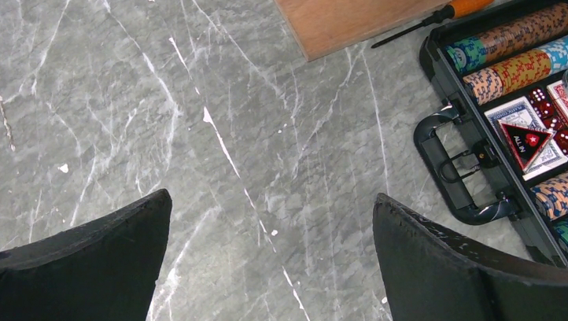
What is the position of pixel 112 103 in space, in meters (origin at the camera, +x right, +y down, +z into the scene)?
(-0.214, -0.071, 0.421)

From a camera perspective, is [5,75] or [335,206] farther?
[5,75]

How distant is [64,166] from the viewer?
400 millimetres

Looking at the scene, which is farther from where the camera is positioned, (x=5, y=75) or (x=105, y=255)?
(x=5, y=75)

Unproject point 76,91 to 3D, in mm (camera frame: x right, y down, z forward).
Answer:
(-260, -87, 424)

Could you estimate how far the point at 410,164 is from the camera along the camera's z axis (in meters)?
0.41

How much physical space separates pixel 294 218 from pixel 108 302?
1.004 ft

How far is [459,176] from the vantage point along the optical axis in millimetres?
392

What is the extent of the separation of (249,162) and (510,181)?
29.2cm

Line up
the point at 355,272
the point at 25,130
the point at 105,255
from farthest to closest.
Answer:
the point at 25,130 > the point at 355,272 > the point at 105,255

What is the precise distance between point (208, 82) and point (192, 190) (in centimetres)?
14.0

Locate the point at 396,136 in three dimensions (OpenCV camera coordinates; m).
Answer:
(0.141, -0.030, 0.423)

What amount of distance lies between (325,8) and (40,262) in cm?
45.5

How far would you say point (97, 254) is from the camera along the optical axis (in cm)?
9.0

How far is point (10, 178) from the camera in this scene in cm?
39.4

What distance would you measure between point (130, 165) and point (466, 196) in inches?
15.50

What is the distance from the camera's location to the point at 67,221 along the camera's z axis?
0.38 metres

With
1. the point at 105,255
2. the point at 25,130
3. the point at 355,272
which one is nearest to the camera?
the point at 105,255

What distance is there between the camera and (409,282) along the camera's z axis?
0.10 meters

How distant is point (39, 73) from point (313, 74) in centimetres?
34.9

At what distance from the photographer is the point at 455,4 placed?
45.3 centimetres

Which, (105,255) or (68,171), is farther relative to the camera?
(68,171)

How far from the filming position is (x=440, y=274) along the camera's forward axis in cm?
8.4
